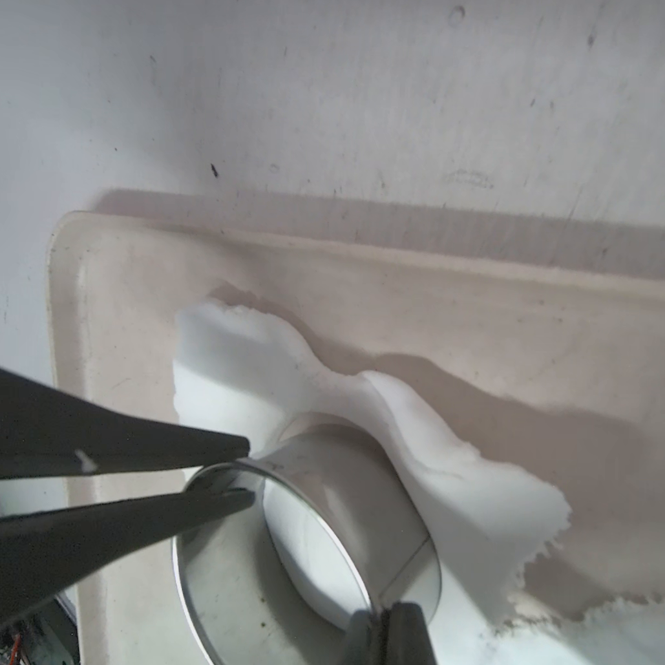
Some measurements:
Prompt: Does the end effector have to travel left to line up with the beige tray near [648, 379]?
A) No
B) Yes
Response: A

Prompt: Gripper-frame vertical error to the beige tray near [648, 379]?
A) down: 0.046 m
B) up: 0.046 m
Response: B

